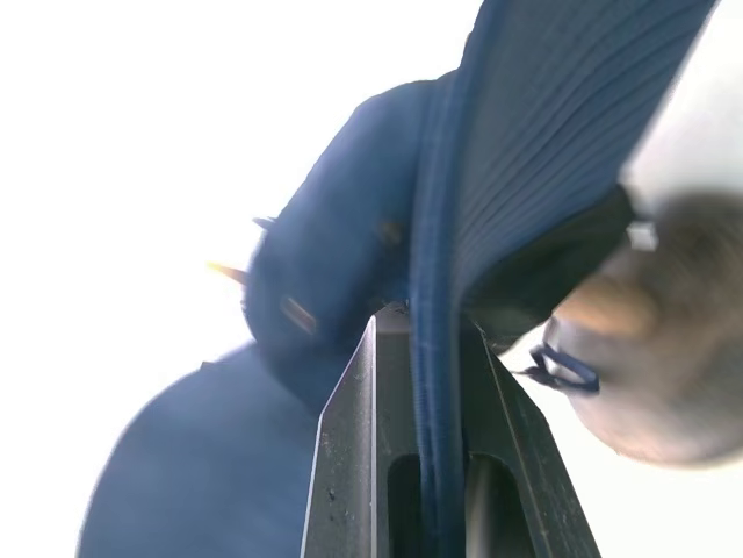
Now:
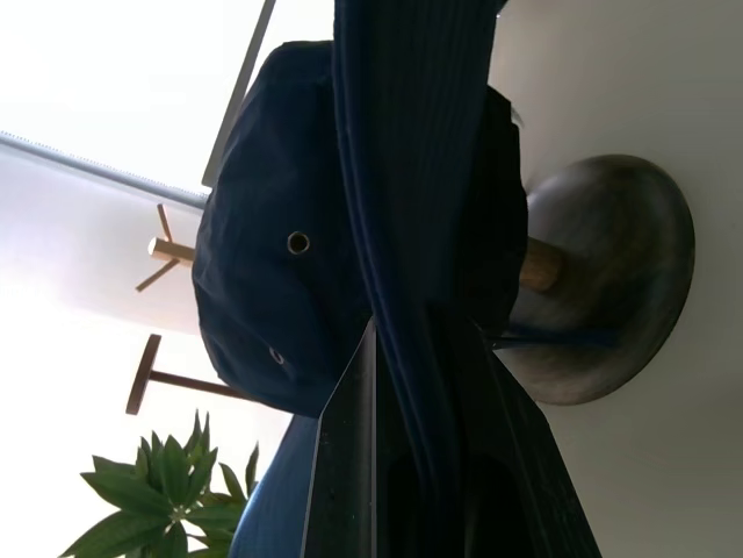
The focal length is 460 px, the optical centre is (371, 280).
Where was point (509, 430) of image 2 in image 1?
on the gripper
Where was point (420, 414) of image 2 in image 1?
on the gripper
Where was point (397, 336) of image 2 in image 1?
on the gripper
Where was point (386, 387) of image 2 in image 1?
on the gripper
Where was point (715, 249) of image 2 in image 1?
out of view
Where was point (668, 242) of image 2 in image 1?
out of view
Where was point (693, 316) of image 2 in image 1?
out of view
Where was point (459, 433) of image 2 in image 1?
on the gripper
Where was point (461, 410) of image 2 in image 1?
on the gripper
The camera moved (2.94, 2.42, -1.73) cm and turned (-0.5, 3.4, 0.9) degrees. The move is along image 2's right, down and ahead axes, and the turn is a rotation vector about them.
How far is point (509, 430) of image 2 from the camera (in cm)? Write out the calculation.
Same point in image 1: it moves with the camera, so can't triangulate
Depth ≈ 6.2 cm
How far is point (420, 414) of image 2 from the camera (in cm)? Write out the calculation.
Same point in image 1: it moves with the camera, so can't triangulate
Depth ≈ 6.2 cm
